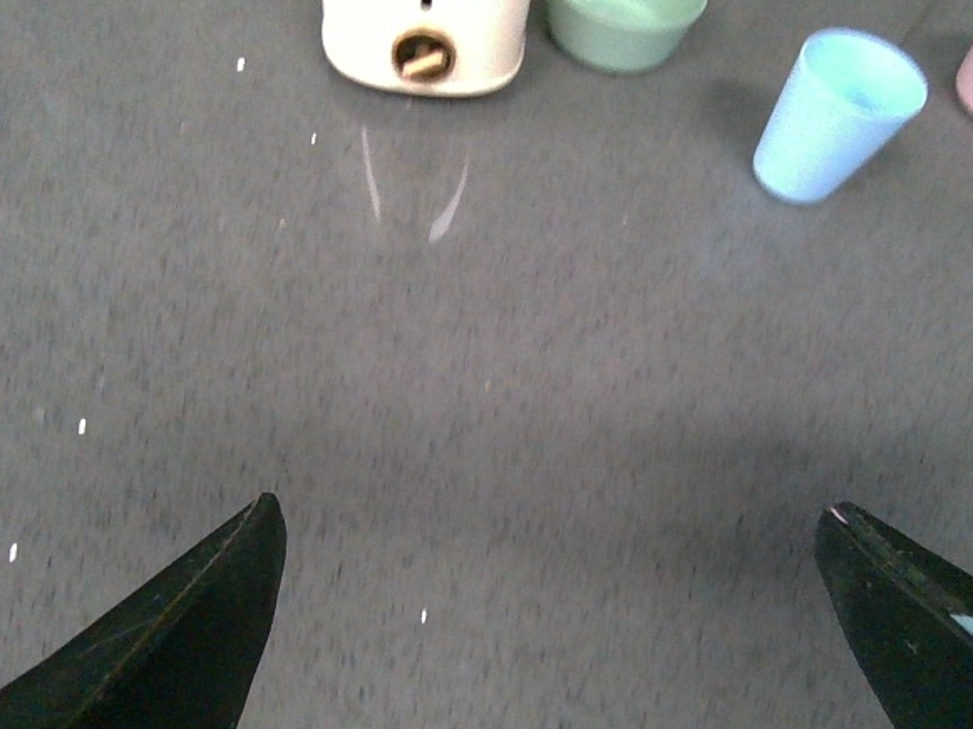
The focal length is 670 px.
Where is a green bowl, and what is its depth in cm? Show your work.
Pixel: (632, 27)
Edges: (548, 21), (695, 21)
Span in pixels = 695 - 548 = 147 px
Real span: about 10.2 cm
Distance = focal length * real span / span in pixels = 670 * 10.2 / 147 = 46.5 cm
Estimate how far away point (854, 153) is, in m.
0.40
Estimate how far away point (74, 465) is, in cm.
30.2
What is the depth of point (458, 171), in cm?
42.0
